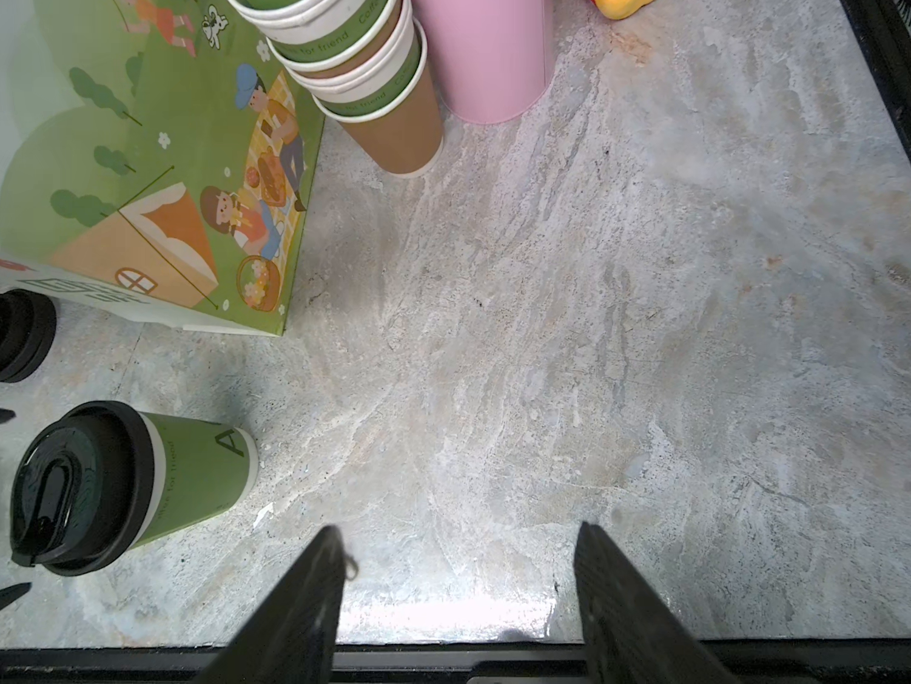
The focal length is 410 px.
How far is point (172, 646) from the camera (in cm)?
31.6
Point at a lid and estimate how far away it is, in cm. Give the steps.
Position in the image: (74, 475)
Edge pixels: (13, 486), (133, 493)
Span in the image = sqrt((133 - 13)^2 + (493 - 486)^2) = 120 px
Physical span: about 7.1 cm
Depth = focal length * physical span / span in the image = 410 * 7.1 / 120 = 24.3 cm
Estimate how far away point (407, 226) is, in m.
0.351
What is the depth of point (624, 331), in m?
0.290
